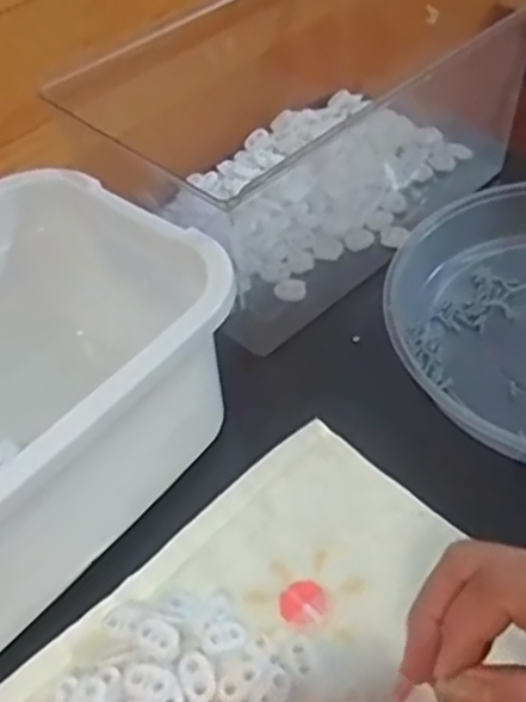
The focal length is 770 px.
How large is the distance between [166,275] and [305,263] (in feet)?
0.476

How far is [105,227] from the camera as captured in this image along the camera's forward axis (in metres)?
0.461

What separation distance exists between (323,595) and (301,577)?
0.015 metres

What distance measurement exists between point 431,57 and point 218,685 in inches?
26.33

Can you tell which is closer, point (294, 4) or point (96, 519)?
point (96, 519)

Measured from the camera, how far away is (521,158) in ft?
4.221

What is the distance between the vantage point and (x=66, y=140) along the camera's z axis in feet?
1.815

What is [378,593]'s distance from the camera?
1.279 feet

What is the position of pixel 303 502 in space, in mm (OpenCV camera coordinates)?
(22, 82, 429)

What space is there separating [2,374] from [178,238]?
177 mm

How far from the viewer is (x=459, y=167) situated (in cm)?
62.0

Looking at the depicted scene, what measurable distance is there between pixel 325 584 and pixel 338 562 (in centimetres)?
1.3

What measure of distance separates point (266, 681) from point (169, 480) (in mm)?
139

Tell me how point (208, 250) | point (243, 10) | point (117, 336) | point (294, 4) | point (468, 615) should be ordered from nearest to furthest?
point (468, 615) < point (208, 250) < point (117, 336) < point (243, 10) < point (294, 4)

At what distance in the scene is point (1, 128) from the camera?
529 millimetres

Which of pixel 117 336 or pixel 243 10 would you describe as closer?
pixel 117 336

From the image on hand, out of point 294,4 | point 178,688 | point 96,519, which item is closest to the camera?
point 178,688

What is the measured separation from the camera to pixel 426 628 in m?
0.295

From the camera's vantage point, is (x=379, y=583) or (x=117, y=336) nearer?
(x=379, y=583)

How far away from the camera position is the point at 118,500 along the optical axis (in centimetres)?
45.5

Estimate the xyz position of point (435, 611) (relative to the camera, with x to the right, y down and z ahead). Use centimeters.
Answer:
(6.5, 9.7, 29.5)

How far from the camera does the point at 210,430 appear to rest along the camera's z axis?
472 mm

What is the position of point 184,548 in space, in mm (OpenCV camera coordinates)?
(-42, 106, 427)
